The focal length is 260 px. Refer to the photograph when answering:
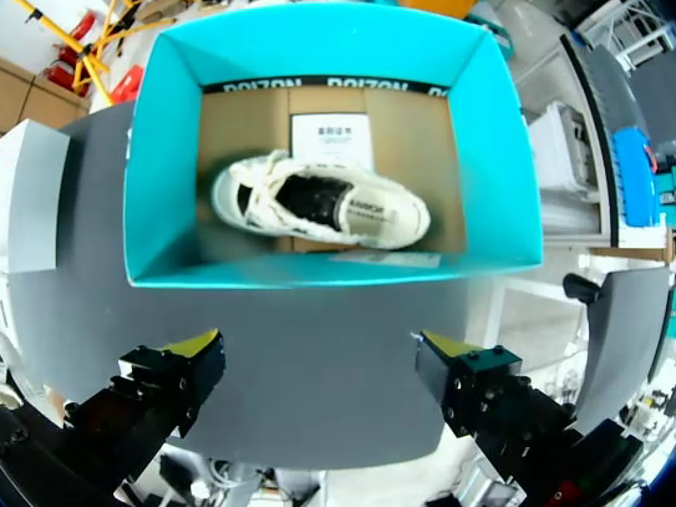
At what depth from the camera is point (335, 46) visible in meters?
0.25

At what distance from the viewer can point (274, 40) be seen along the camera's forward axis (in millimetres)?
228

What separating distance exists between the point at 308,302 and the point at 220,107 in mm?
310

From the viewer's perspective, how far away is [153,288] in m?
0.33

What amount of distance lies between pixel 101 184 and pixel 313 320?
440 mm

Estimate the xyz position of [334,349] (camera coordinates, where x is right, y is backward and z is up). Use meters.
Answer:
(-0.004, -0.354, -0.134)

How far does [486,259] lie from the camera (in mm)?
270

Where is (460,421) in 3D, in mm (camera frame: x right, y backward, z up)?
(44, -72, -59)

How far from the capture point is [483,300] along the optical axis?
0.37 metres

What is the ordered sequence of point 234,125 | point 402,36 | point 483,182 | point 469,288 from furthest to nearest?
1. point 469,288
2. point 234,125
3. point 483,182
4. point 402,36

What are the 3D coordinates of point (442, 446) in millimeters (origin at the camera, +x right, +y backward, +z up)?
(213, -389, -382)

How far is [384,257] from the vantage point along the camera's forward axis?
0.29m

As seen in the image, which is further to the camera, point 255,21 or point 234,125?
point 234,125

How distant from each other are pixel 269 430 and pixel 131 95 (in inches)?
61.55

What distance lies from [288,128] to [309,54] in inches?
4.36

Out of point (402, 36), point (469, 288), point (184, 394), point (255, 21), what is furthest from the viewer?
point (469, 288)

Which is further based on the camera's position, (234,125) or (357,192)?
(234,125)

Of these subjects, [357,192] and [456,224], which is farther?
[456,224]

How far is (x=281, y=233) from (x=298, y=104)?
0.634 feet

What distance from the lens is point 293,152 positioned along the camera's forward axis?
0.34 metres

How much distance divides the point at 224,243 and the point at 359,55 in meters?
0.31

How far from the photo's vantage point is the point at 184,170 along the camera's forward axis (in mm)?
291

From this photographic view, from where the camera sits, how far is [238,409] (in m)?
0.35
